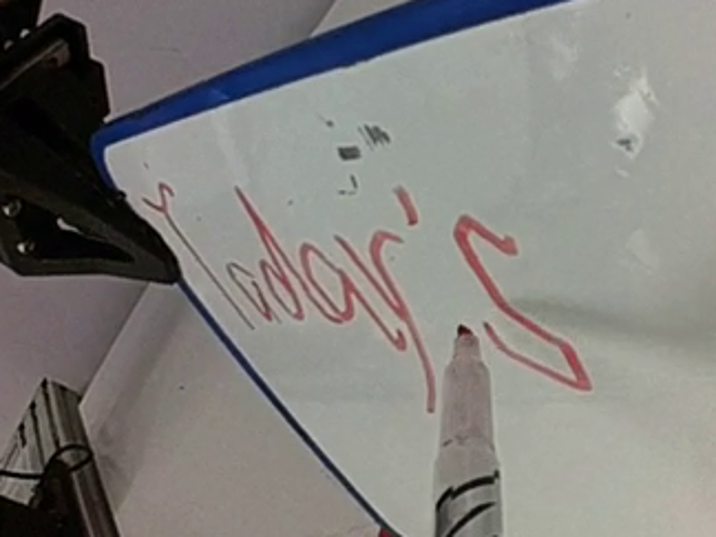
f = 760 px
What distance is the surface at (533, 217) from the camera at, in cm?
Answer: 11.8 cm
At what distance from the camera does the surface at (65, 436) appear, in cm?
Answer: 65.7 cm
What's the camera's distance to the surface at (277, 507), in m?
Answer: 0.423 m
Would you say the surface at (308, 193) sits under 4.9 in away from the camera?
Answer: nope
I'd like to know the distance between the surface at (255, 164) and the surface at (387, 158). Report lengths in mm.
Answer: 43 mm
